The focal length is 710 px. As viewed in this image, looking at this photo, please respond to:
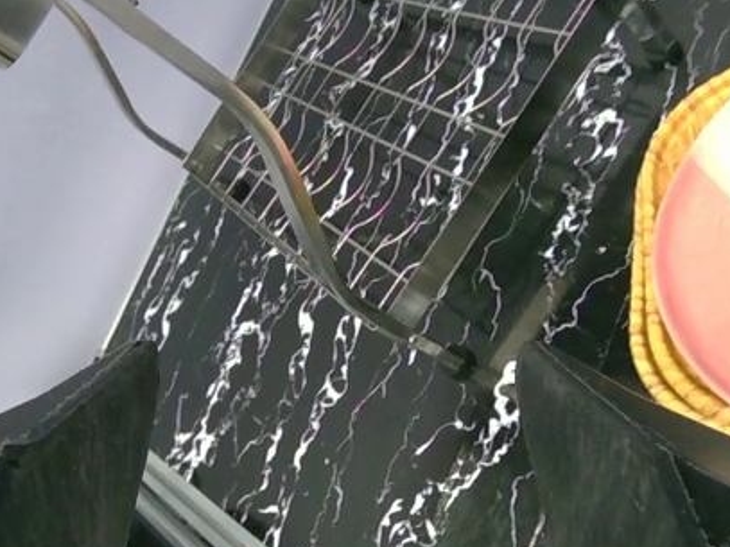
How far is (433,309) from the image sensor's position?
535 mm

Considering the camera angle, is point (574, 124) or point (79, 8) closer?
point (574, 124)

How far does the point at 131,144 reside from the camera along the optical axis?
2.935 feet

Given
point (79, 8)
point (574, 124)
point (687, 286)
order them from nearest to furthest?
1. point (687, 286)
2. point (574, 124)
3. point (79, 8)

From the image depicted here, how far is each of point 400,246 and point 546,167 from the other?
0.134 metres

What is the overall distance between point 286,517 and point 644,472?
50.2 cm

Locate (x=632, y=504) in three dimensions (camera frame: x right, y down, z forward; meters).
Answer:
(0.035, 0.030, 0.092)

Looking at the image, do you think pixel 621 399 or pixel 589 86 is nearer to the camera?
pixel 621 399

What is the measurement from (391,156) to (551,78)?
208 millimetres

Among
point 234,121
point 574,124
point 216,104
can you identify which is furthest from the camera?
point 216,104

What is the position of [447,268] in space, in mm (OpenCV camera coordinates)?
(55, -4, 471)

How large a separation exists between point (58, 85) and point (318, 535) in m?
0.613

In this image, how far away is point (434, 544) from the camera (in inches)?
18.11

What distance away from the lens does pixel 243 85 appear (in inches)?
28.28

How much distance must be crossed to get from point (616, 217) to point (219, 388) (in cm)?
39.3

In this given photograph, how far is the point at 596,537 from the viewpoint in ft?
0.343

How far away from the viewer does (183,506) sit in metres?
0.634

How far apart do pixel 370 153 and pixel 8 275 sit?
1.573 ft

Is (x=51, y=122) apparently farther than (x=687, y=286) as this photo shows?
Yes

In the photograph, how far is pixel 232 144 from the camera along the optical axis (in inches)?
31.37

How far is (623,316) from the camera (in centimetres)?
43.7

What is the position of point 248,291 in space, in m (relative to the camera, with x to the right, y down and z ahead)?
(-0.116, 0.018, 0.696)

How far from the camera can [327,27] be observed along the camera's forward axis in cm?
79.2
